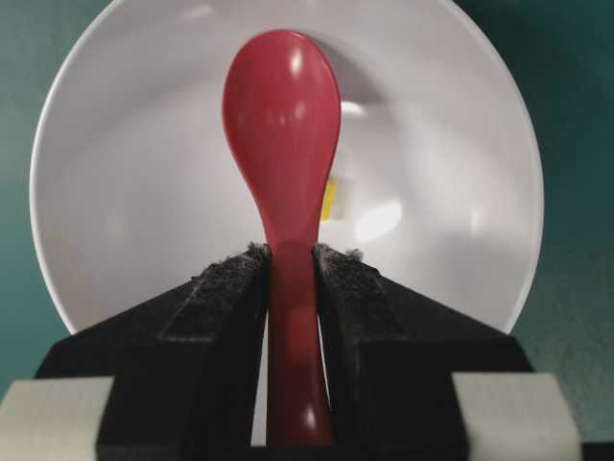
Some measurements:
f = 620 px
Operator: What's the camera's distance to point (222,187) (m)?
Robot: 0.239
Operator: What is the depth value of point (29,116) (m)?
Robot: 0.263
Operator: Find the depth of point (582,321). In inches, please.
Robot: 9.6
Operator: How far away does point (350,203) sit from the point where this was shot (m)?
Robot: 0.238
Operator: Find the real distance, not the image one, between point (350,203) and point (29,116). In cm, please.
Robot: 14.1
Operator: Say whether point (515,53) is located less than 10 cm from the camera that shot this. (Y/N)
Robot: N
